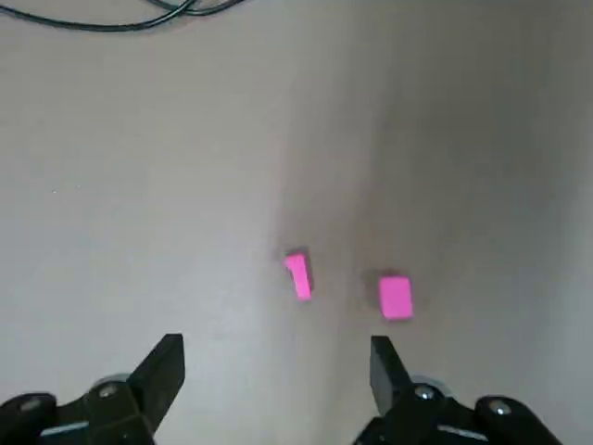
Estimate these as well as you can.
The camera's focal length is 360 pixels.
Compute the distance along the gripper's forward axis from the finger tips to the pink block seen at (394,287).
0.135 metres
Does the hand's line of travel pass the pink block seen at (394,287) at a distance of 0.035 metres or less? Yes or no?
no
